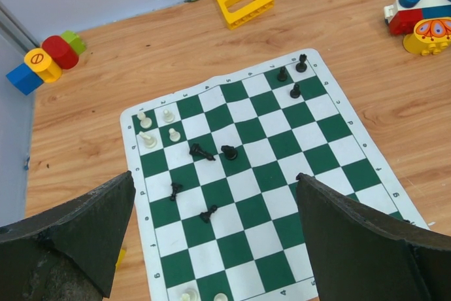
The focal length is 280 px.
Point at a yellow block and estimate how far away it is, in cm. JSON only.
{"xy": [436, 33], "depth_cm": 40.2}
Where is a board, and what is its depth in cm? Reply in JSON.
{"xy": [238, 256], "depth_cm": 34.1}
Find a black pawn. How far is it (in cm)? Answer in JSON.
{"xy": [301, 65], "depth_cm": 44.0}
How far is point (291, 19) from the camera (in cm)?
49.6
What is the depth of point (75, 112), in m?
0.471
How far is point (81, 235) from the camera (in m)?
0.091
